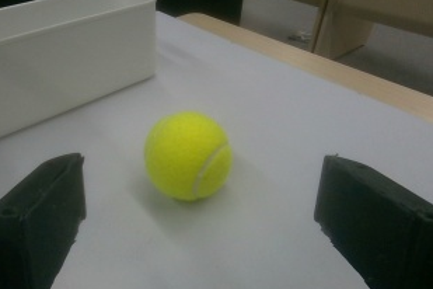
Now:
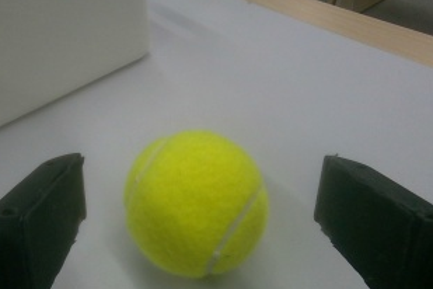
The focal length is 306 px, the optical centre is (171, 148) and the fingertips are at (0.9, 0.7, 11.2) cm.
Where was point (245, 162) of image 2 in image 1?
[218, 127]
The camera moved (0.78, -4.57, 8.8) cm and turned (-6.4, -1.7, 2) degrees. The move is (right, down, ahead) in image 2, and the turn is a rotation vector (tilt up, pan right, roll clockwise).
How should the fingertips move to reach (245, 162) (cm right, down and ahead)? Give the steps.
Match in image 1: (218, 127)
Lens distortion: small
Corrected for the turn = (218, 127) rotated by (6.4, 1.7, -2) degrees = (227, 90)
Shift in y = 90 - 162 = -72 px
Pixels from centre = 90 - 148 = -58 px
Depth = (focal length × move down - pixels from centre × move ahead) / shift = (306 × (-4.57) - (-58) × 8.8) / (-72) = (-1398.42 - (-510.4)) / (-72) = -888.02 / (-72) = 12.3 cm
Right of the camera = (x - centre x) × depth / focal length = (245 - 171) × 12.3 / 306 = 3.0 cm
Down from the camera = (y - centre y) × depth / focal length = (162 - 148) × 12.3 / 306 = 0.6 cm
Offset = (right, down, depth) - fingertips = (3.0, 0.6, 12.3) - (0.9, 0.7, 11.2) = (2.1, -0.1, 1.1) cm
Between the fingers? maybe
